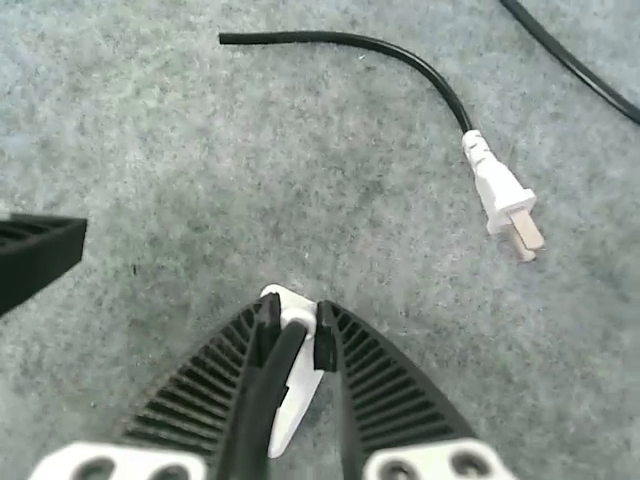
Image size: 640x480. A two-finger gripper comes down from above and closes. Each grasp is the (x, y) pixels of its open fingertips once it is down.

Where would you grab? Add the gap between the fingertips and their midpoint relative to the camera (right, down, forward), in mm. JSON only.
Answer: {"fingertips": [[443, 191], [522, 163]], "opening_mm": 33, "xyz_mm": [58, -24, 170]}

